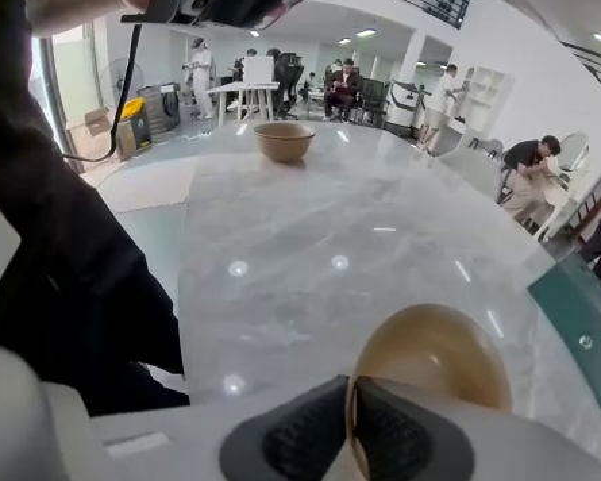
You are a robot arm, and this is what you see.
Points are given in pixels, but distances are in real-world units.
| the point at [192, 308] to the point at [454, 288] dist | 11 in |
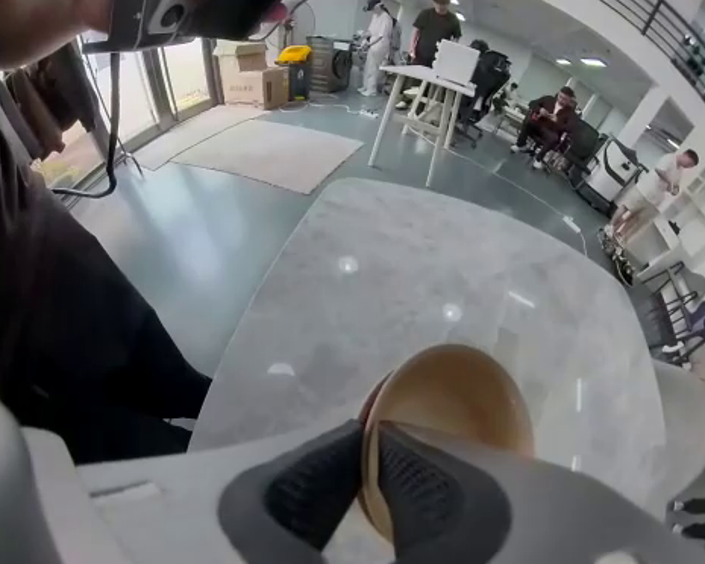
| the point at [322, 131] to the wooden bowl at [452, 404] dist | 103 in |
